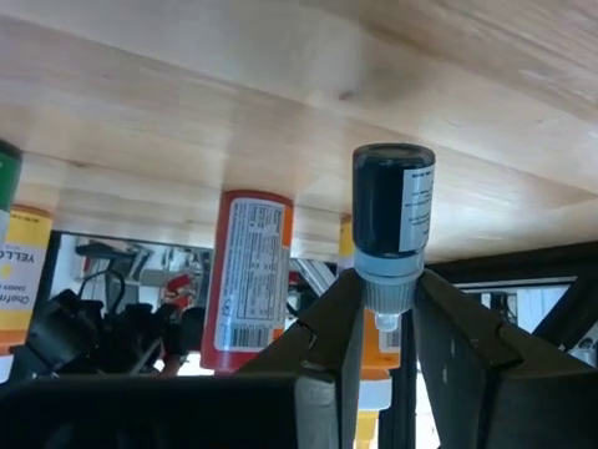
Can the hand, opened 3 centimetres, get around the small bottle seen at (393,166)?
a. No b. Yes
b.
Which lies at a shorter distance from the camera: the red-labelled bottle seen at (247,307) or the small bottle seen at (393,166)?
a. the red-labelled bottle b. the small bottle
b.
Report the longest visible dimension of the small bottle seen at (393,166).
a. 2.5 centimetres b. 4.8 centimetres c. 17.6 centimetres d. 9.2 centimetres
b.
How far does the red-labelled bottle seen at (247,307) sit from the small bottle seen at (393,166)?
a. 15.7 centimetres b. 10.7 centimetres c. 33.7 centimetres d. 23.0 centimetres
b.
